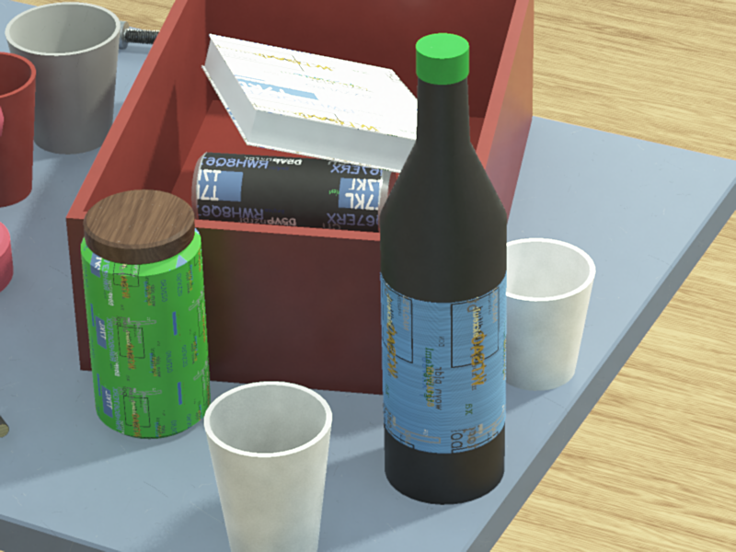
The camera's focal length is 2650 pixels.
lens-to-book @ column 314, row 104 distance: 1.80m
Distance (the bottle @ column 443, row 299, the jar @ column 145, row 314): 0.20m
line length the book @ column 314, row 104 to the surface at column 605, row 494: 1.17m
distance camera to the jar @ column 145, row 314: 1.65m
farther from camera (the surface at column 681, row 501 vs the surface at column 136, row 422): the surface at column 681, row 501
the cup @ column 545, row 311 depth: 1.70m
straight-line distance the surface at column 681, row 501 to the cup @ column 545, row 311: 1.20m
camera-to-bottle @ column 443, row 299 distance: 1.56m
